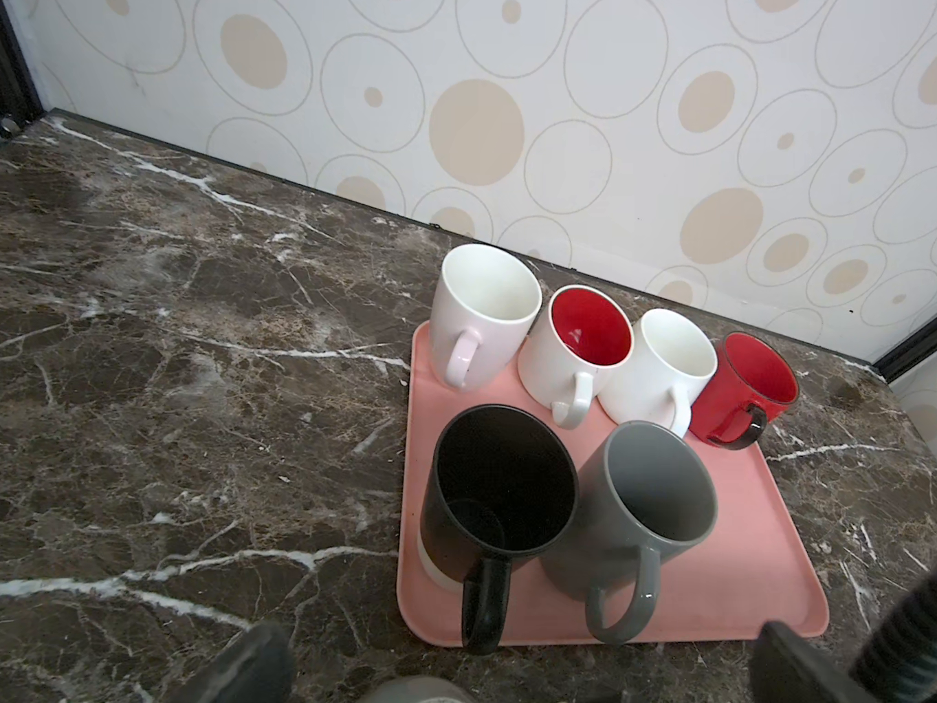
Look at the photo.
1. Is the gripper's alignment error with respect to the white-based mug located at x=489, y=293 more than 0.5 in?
Yes.
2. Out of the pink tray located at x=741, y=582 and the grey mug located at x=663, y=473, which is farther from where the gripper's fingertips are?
pink tray
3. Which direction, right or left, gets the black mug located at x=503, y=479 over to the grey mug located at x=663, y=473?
right
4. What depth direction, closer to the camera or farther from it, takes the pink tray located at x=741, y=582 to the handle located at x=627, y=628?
closer
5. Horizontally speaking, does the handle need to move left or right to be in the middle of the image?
left
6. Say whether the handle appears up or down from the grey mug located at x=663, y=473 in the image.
down
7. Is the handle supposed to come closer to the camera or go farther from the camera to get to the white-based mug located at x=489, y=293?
farther
